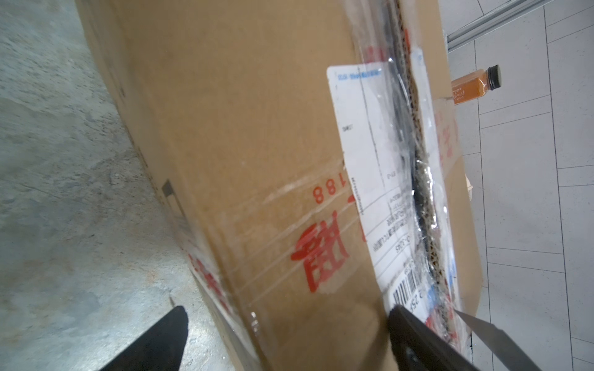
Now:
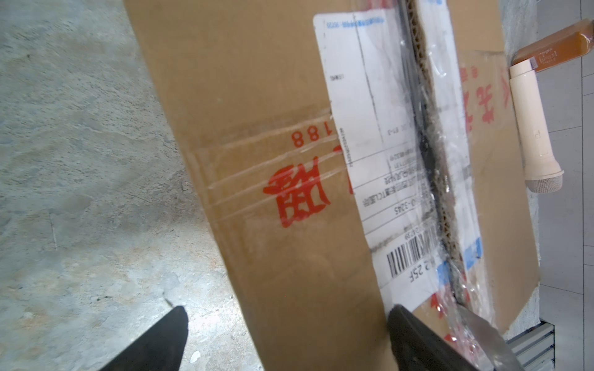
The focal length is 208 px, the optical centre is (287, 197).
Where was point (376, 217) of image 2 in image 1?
moved
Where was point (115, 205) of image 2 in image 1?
out of view
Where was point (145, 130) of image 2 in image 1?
[57, 101]
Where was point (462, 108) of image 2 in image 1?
moved
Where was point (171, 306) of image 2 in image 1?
[84, 339]
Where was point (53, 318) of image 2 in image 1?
out of view
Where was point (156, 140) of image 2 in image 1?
[73, 117]
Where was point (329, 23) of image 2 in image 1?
moved
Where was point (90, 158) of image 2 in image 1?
out of view
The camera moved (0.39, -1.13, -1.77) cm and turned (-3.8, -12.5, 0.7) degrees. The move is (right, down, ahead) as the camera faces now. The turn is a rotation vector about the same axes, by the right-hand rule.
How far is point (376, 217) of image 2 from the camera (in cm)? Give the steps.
Same point in image 1: it moved, so can't triangulate
Depth ≈ 9.1 cm
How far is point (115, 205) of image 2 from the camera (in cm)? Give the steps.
Same point in image 1: out of view, so can't triangulate
Depth ≈ 15.6 cm
